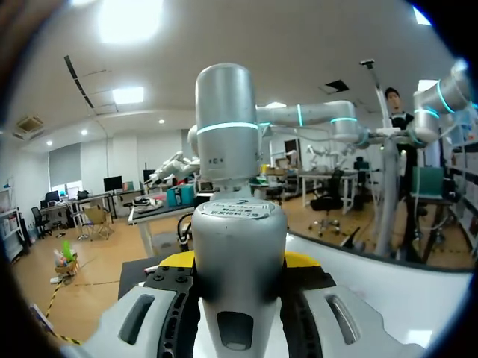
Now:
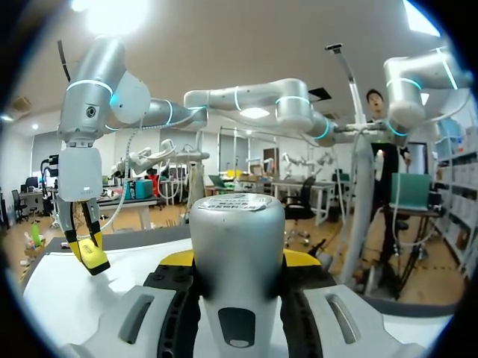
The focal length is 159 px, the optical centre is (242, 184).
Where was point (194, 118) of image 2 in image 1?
[264, 134]
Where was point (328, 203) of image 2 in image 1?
[353, 192]
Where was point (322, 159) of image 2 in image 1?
[345, 150]
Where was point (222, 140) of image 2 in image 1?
hidden
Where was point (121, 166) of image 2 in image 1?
[162, 174]
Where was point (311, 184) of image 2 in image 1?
[340, 175]
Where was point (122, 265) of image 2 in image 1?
hidden
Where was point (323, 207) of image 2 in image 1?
[349, 196]
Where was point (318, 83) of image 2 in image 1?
[335, 76]
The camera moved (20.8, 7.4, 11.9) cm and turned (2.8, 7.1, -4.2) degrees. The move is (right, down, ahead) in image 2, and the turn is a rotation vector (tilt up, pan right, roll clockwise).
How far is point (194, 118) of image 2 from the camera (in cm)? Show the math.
Same point in image 1: (264, 134)
Lens distortion: too large to triangulate
Depth ≈ 54.9 cm
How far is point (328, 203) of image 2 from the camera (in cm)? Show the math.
Same point in image 1: (353, 192)
Lens distortion: too large to triangulate
Depth ≈ 297.3 cm
